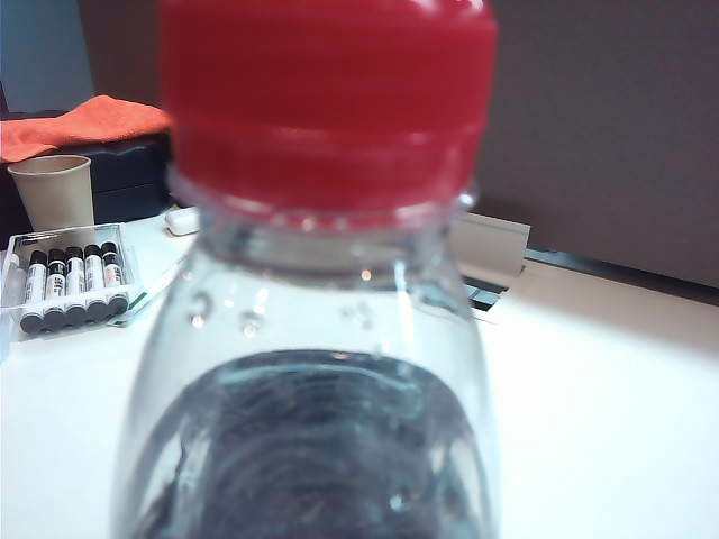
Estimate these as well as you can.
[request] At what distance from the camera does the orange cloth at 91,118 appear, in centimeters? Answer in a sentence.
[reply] Along the camera's viewing axis, the orange cloth at 91,118 is 66.3 cm out.
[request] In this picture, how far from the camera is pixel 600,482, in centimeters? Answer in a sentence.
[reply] From the viewpoint of this photo, pixel 600,482 is 28.3 cm away.
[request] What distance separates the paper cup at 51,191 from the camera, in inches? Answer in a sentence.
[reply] The camera sees the paper cup at 51,191 at a depth of 20.1 in.
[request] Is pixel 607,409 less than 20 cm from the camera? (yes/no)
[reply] no
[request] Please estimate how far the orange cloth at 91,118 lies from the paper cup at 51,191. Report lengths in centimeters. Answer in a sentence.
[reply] Measured in 3D, the distance from the orange cloth at 91,118 to the paper cup at 51,191 is 19.7 cm.
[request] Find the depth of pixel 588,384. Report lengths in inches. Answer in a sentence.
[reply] In this image, the depth of pixel 588,384 is roughly 14.3 in.
